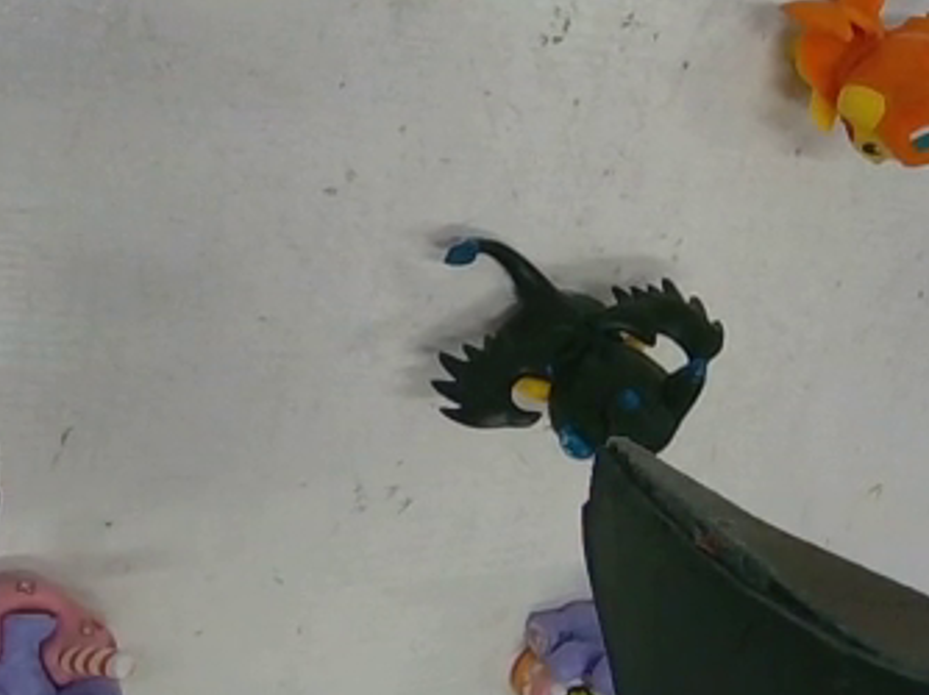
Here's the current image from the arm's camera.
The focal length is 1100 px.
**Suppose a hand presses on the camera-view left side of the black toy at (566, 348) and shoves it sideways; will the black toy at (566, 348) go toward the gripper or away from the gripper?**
away from the gripper

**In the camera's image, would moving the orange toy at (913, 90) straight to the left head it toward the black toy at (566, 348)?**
yes

